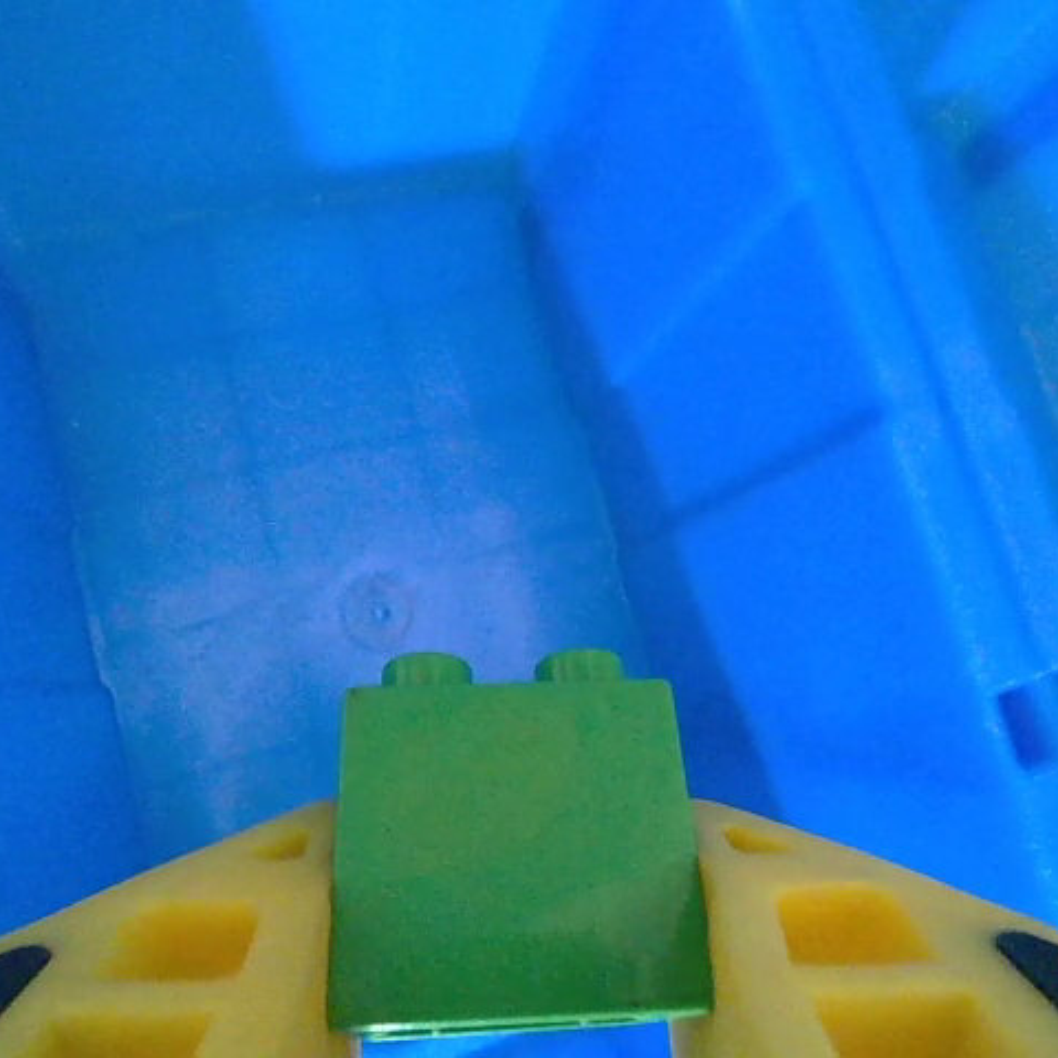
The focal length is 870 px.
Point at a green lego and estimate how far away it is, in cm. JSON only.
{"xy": [516, 869], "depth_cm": 7.5}
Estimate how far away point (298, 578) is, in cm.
20.7
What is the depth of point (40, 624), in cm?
16.1
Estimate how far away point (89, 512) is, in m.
0.198
